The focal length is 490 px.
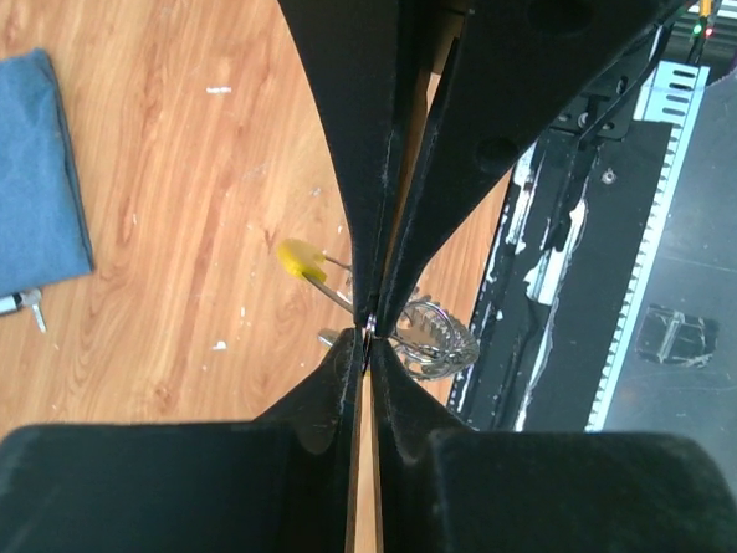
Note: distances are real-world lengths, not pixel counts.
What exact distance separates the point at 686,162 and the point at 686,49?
9.4 centimetres

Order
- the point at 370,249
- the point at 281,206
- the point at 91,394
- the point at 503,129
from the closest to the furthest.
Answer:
the point at 503,129 < the point at 370,249 < the point at 281,206 < the point at 91,394

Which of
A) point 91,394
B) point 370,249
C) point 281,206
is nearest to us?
point 370,249

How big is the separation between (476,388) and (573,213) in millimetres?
176

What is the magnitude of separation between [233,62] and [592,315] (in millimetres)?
413

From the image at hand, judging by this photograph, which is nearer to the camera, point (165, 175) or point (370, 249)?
point (370, 249)

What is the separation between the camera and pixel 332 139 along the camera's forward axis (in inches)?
3.89

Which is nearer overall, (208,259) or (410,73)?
(410,73)

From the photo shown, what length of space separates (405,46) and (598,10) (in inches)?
1.11

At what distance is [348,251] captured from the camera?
0.458 metres

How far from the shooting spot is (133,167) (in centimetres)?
50.0

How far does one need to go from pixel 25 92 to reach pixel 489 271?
19.68 inches

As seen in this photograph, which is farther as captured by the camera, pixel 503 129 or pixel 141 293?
pixel 141 293

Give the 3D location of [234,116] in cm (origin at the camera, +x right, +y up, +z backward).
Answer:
(-13.2, 15.8, -47.9)

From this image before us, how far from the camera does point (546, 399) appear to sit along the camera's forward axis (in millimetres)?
422

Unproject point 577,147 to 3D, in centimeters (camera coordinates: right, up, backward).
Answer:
(18.1, 11.2, -41.9)

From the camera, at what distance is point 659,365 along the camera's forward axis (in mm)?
406

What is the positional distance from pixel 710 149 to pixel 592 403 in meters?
0.234

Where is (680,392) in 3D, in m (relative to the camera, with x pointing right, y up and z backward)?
(0.262, -0.097, -0.402)

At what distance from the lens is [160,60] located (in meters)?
0.494

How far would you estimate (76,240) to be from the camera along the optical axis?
1.621ft

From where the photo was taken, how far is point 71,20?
20.23 inches

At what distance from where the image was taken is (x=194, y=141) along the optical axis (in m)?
0.487
